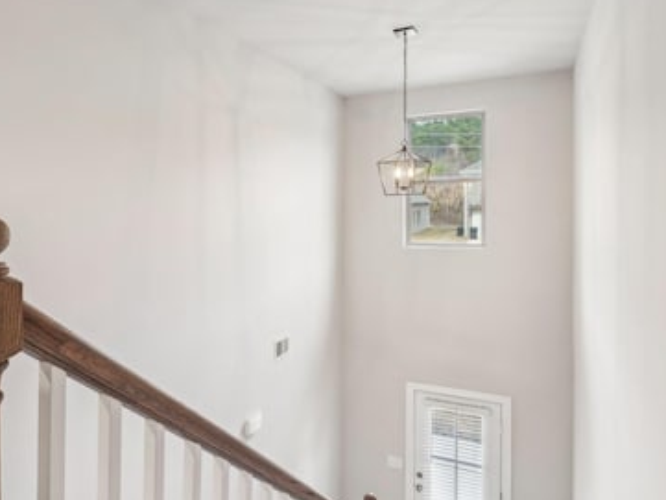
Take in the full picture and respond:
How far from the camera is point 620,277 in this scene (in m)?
2.42

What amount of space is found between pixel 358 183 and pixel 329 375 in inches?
79.3

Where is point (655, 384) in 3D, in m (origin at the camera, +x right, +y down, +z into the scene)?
(1.01, 0.42, 1.83)

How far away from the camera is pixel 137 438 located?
9.31 ft

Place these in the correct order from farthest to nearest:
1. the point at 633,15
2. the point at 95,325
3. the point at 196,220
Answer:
1. the point at 196,220
2. the point at 95,325
3. the point at 633,15

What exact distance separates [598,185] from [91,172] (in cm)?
274

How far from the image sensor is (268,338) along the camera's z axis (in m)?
4.22

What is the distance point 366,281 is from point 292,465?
1975 mm

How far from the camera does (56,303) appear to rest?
2313mm

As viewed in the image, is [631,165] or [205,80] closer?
[631,165]

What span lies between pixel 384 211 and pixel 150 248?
3.13 m

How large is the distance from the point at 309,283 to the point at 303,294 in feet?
0.52

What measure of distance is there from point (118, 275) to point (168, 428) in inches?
70.4

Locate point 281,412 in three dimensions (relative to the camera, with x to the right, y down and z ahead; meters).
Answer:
(-0.46, 1.36, 4.49)

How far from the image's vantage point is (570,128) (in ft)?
15.9

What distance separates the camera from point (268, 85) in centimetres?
412

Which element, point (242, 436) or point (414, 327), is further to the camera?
point (414, 327)

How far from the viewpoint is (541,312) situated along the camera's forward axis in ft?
16.6

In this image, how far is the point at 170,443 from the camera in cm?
284

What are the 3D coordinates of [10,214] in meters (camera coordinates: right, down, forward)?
(-1.38, -0.15, 2.10)

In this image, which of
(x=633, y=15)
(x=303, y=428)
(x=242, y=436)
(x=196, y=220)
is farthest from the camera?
(x=303, y=428)
